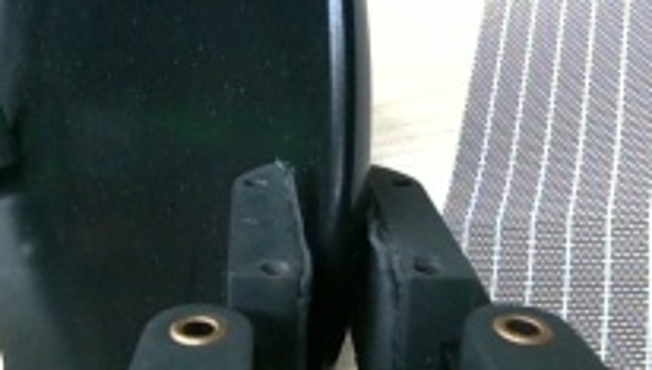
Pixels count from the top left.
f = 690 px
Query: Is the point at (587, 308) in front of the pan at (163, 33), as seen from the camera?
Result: no
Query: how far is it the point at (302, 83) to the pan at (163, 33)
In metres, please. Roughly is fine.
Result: 0.07 metres
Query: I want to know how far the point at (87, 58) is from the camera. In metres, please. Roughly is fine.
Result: 0.21 metres
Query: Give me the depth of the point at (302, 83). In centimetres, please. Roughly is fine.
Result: 12 centimetres
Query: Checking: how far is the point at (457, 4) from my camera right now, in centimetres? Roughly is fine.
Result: 34 centimetres
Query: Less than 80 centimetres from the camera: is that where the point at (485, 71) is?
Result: yes
